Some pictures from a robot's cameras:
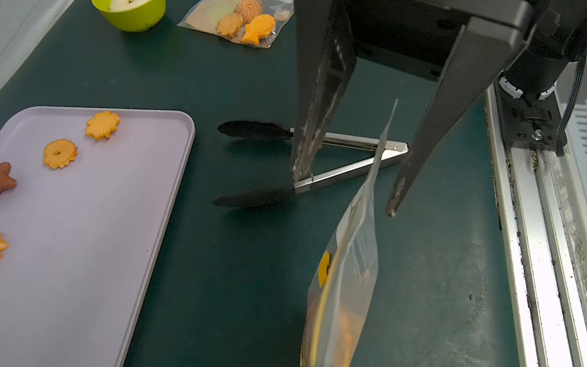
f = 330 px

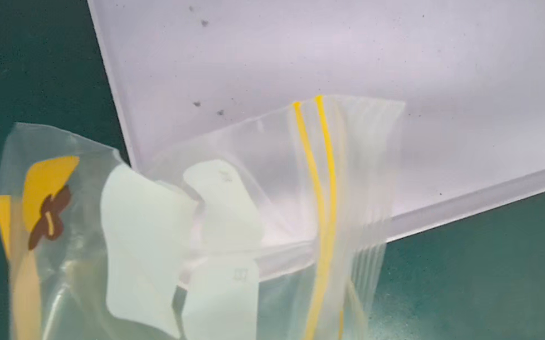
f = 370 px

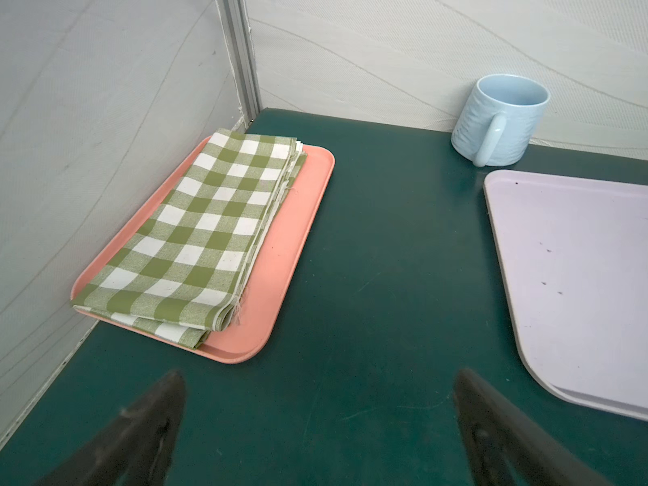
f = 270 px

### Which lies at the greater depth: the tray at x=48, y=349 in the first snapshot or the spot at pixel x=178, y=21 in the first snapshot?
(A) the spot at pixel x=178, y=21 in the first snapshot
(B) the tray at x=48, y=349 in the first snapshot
(A)

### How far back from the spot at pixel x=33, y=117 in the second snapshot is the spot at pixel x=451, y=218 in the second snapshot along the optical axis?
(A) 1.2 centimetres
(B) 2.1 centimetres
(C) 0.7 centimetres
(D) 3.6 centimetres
(D)

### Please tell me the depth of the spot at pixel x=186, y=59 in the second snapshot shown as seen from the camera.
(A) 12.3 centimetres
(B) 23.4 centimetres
(B)

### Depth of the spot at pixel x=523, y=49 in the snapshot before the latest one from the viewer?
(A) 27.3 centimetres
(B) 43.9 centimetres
(A)

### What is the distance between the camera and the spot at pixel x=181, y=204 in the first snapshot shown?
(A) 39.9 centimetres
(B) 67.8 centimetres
(A)

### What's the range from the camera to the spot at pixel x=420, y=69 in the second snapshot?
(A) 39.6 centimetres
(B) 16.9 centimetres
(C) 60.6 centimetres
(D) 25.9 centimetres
(D)

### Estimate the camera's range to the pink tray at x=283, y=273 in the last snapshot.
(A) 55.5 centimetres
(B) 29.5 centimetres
(B)

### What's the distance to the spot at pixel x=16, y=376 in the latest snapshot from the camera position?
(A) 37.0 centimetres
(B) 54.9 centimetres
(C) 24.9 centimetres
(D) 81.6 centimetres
(C)

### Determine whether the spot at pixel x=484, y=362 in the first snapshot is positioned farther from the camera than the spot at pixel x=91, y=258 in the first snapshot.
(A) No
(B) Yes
(A)

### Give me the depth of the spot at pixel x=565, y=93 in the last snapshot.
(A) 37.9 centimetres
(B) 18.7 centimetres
(A)

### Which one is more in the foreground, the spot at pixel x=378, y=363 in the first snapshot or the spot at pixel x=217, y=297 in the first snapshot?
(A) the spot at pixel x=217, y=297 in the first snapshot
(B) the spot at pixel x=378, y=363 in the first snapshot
(B)

